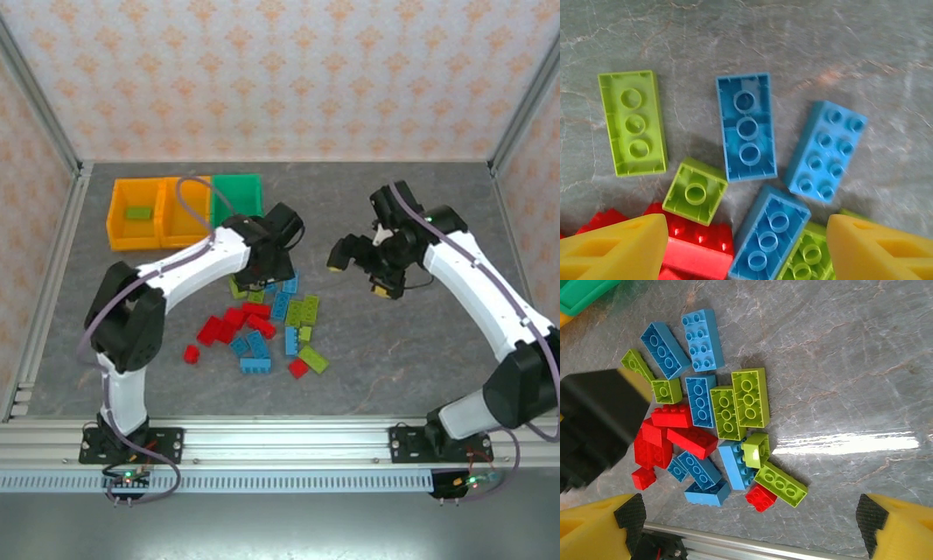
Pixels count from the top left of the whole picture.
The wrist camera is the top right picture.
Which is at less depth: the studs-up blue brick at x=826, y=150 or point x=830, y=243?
point x=830, y=243

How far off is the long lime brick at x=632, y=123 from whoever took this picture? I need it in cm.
15

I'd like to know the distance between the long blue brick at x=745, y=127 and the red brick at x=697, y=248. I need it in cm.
8

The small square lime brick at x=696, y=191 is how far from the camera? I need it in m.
0.15

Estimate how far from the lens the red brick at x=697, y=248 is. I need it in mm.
141

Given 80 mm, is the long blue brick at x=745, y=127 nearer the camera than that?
No.

